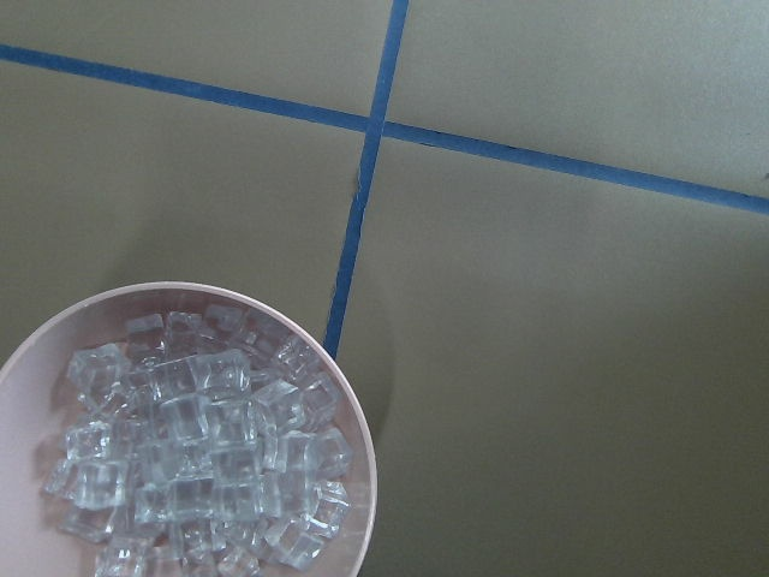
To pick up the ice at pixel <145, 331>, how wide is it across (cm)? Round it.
about 2 cm
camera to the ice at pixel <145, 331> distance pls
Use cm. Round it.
about 32 cm
